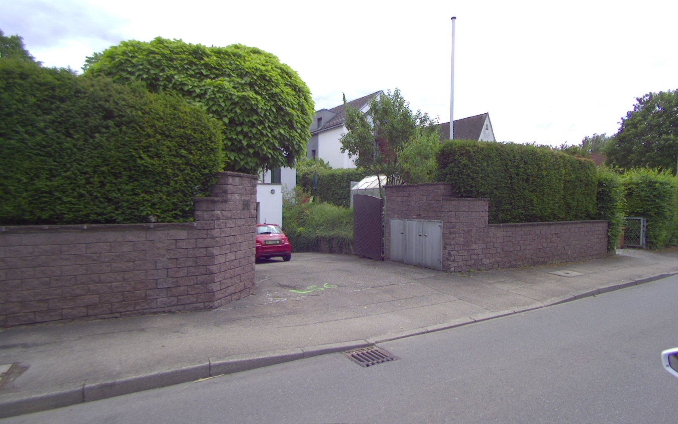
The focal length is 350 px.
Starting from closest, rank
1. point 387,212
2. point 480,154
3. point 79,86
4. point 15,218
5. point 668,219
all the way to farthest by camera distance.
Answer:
point 15,218 < point 79,86 < point 480,154 < point 387,212 < point 668,219

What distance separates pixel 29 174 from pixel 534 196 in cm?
1108

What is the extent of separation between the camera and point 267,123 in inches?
281

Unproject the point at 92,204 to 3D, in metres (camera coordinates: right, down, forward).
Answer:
(-3.31, -0.13, 4.61)

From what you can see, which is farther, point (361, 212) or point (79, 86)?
point (361, 212)

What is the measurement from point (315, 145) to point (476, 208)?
26.3 meters

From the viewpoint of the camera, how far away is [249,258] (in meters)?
6.06

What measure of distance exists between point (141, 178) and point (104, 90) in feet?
3.85

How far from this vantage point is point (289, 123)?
25.0ft

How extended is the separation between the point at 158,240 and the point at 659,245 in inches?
774

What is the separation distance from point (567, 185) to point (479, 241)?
14.9 ft

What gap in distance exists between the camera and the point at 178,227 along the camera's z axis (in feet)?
16.0

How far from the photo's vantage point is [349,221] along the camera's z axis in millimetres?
15051

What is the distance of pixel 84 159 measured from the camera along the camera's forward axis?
447 centimetres

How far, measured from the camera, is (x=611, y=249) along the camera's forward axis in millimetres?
12551

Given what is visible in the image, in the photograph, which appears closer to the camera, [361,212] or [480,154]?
[480,154]

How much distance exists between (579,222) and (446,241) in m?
5.85

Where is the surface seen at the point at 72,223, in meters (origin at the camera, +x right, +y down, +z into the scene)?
(-3.37, 0.11, 4.35)

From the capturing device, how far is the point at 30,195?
430 cm

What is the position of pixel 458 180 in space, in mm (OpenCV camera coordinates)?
(2910, -807, 8630)

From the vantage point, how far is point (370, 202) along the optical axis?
36.5 ft

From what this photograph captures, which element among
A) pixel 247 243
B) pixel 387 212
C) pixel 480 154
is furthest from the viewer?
pixel 387 212
